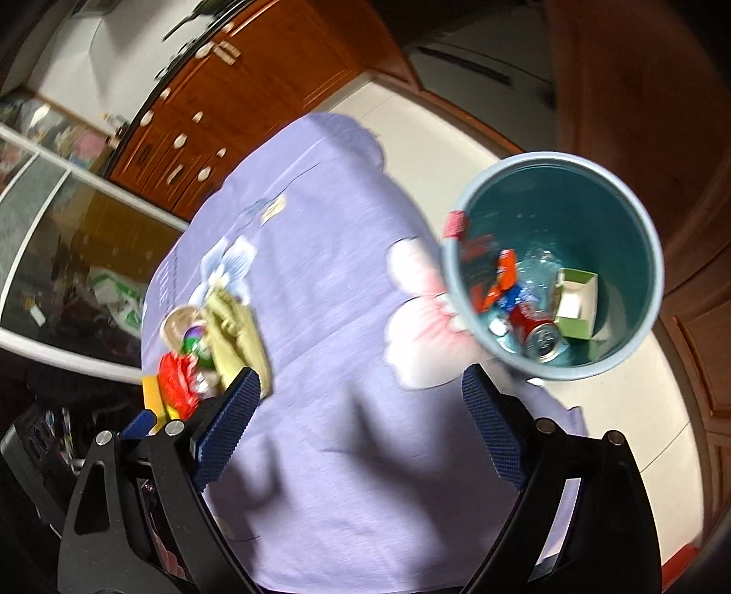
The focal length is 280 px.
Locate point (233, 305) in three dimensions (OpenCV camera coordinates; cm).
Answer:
(-14.3, 1.2, 28.9)

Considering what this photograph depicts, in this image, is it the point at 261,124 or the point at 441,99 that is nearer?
the point at 441,99

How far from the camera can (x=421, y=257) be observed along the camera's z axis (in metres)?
0.221

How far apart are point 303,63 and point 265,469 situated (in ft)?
4.719

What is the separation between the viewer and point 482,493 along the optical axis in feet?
0.456

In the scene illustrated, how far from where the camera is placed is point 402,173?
35.09 inches

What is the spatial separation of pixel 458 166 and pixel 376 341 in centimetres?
78.0

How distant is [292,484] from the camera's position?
21.1 centimetres

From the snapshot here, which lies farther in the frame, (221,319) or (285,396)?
(221,319)

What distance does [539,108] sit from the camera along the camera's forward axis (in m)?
0.373

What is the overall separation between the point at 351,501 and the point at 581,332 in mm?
342

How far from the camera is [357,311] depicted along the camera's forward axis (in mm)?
228

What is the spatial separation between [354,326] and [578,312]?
0.307m

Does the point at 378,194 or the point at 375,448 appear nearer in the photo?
the point at 375,448

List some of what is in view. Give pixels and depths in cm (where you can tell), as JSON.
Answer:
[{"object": "small green-and-white carton", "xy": [574, 304], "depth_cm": 30.2}, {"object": "red drink can", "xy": [536, 332], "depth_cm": 29.4}, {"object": "clear plastic bottle", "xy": [534, 270]}, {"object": "orange wrapper", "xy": [500, 273], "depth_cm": 37.4}]

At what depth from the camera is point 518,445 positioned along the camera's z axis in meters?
0.062

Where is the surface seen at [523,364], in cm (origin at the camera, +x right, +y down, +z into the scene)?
(13.3, 5.7, 19.8)

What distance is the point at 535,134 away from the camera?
457 millimetres
